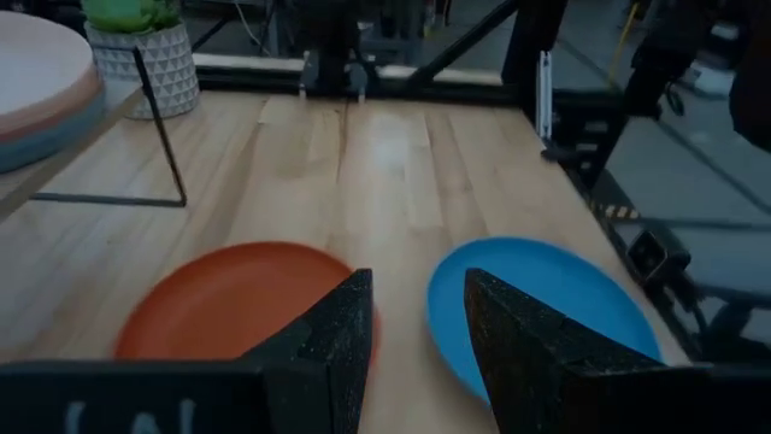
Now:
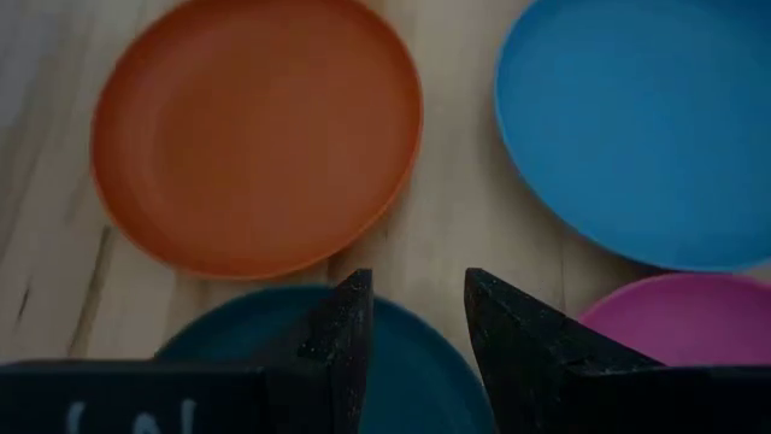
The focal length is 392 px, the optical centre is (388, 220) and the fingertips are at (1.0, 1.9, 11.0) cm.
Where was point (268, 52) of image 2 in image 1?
[268, 283]
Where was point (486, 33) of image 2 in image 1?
[417, 272]
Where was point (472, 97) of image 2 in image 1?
[411, 315]
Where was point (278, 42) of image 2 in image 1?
[277, 277]
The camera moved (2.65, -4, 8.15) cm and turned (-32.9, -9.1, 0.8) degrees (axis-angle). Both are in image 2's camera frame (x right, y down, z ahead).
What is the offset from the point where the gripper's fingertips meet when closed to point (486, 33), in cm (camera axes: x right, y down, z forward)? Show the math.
Match in image 1: (417, 272)
Lens distortion: small
Corrected for the turn = (417, 272) rotated by (32.9, 9.1, -0.8) degrees = (488, 31)
Shift in x = 488 - 486 = 2 px, too small to triangulate
Depth by eye ≈ 27.7 cm
Right of the camera ≈ 7.0 cm
Down from the camera ≈ -13.4 cm
Offset = (right, down, depth) - fingertips = (7.0, -13.4, 27.7) - (1.0, 1.9, 11.0) = (6.0, -15.3, 16.7) cm
If I closed now, would that point be between the fingertips? no
